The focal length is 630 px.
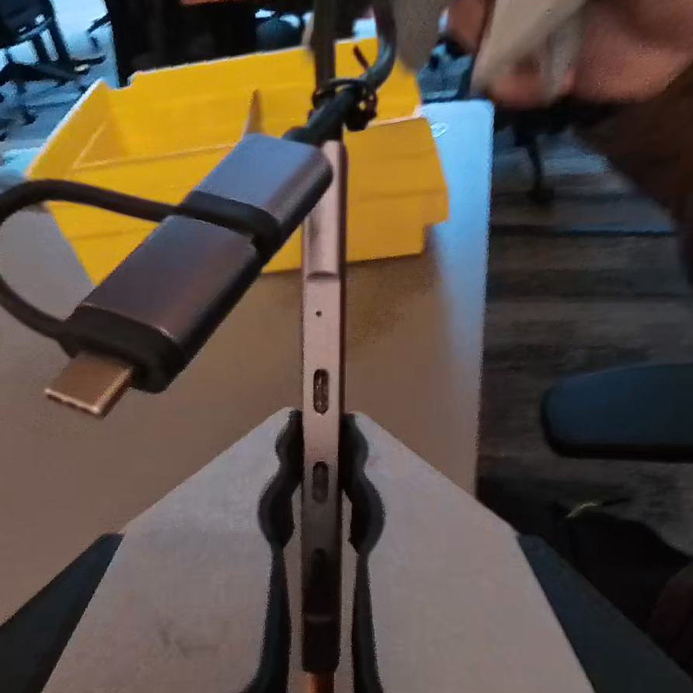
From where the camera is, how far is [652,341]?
63.00 inches

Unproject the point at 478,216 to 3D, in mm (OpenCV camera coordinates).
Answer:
(108, -97, 553)

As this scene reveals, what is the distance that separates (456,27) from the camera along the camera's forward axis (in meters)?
0.31

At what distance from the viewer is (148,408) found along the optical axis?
403mm

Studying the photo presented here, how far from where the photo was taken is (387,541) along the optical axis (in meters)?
0.09

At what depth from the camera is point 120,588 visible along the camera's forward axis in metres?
0.08

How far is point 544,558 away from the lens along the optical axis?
0.287 ft

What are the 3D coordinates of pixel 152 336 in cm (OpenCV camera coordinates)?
(-2.6, 0.0, 8.3)

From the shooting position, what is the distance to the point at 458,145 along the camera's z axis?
2.224 feet

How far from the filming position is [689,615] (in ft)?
1.28

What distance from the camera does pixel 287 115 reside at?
25.11 inches
